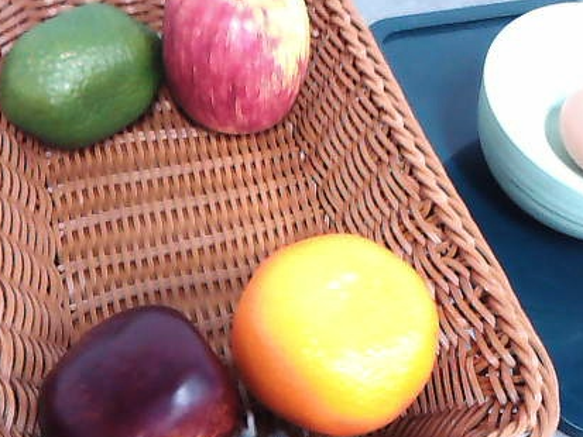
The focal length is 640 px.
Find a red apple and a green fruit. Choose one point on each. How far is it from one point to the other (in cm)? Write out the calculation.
Red apple: pixel (236, 26), depth ≈ 27.8 cm
Green fruit: pixel (82, 74), depth ≈ 28.3 cm
Difference across the image ≈ 7.0 cm
Depth difference = 28.3 - 27.8 = 0.5 cm
Distance = √(difference across the image² + depth difference²) = √(7.0² + 0.5²) = 7.0 cm
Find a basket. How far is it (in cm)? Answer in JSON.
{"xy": [167, 212], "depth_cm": 30.8}
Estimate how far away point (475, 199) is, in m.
0.341
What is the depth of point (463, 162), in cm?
35.3
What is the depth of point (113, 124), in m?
0.306
